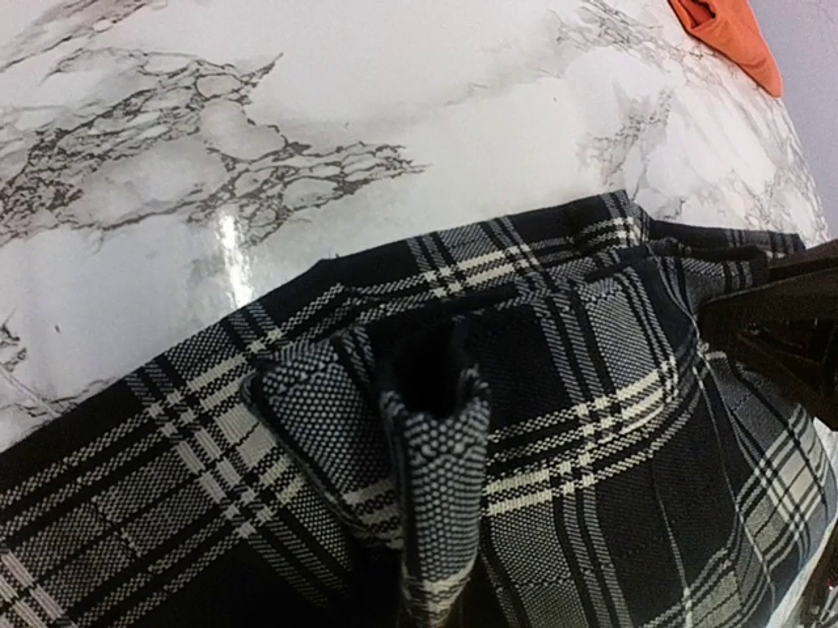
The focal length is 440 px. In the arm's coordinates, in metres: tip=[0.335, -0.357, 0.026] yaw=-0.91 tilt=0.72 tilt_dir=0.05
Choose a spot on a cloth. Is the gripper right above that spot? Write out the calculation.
Cloth: at (726, 25)
Where the gripper would land: (398, 528)
Error right in the picture ≈ 0.264 m
Error up in the picture ≈ 0.305 m
Picture right, in the arm's axes = (cos(yaw), sin(yaw)) = (cos(-0.91), sin(-0.91)) = (0.614, -0.790)
Picture up, in the arm's axes = (-sin(yaw), cos(yaw)) = (0.790, 0.614)
Move = error right · picture right + error up · picture up = 0.264 · (0.614, -0.790) + 0.305 · (0.790, 0.614) = (0.403, -0.021) m
Goal = tip + move = (0.335, -0.357) + (0.403, -0.021) = (0.738, -0.378) m
Distance to move = √(0.403² + (-0.021)²) = 0.404 m
Lined up (within 0.02 m)? 0.404 ≥ 0.02, so no
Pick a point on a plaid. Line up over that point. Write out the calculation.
Plaid: at (589, 432)
Where the gripper would land: (398, 528)
Error right in the picture ≈ 0.027 m
Error up in the picture ≈ 0.028 m
Picture right, in the arm's axes = (cos(yaw), sin(yaw)) = (cos(-0.91), sin(-0.91)) = (0.614, -0.790)
Picture up, in the arm's axes = (-sin(yaw), cos(yaw)) = (0.790, 0.614)
Move = error right · picture right + error up · picture up = 0.027 · (0.614, -0.790) + 0.028 · (0.790, 0.614) = (0.039, -0.004) m
Goal = tip + move = (0.335, -0.357) + (0.039, -0.004) = (0.374, -0.361) m
Distance to move = √(0.039² + (-0.004)²) = 0.039 m
Lined up already (within 0.02 m)? 0.039 ≥ 0.02, so no
